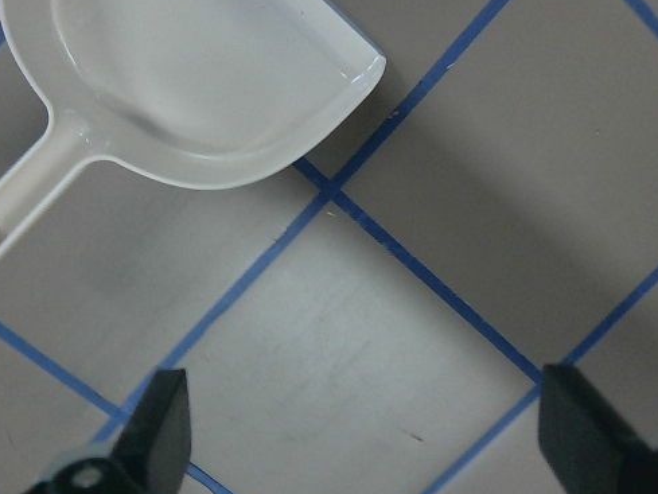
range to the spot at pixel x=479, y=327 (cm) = 49.3
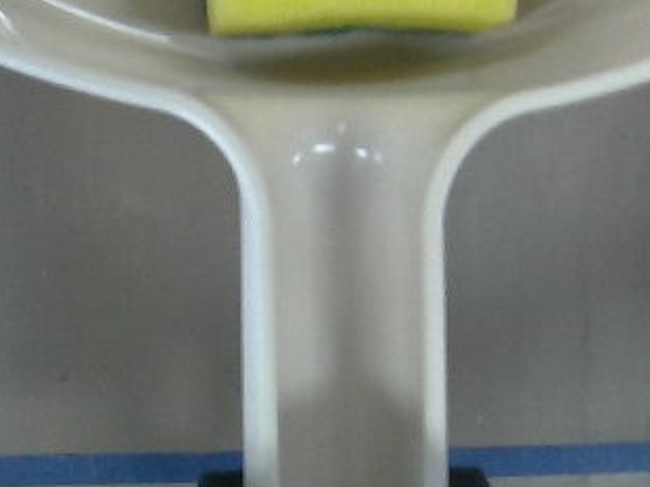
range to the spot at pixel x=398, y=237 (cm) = 15.1
